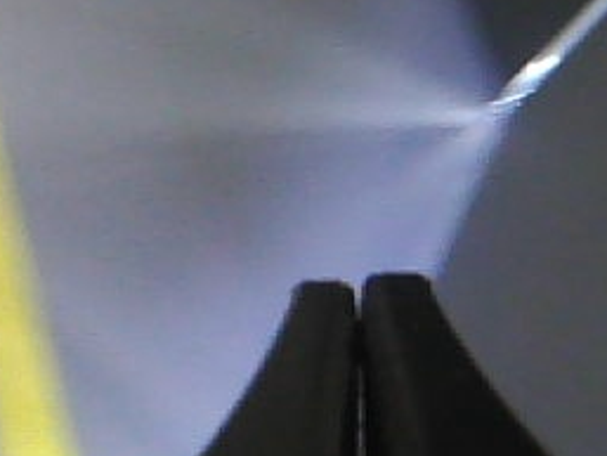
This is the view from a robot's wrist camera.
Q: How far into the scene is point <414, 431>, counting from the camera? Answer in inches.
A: I'd estimate 3.5 in.
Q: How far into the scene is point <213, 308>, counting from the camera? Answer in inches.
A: I'd estimate 42.1 in.
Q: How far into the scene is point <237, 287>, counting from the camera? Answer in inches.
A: I'd estimate 42.3 in.
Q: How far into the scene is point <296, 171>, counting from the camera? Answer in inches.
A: I'd estimate 43.1 in.
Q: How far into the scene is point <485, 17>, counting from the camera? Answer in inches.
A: I'd estimate 43.7 in.
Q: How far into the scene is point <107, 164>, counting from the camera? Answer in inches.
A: I'd estimate 43.3 in.
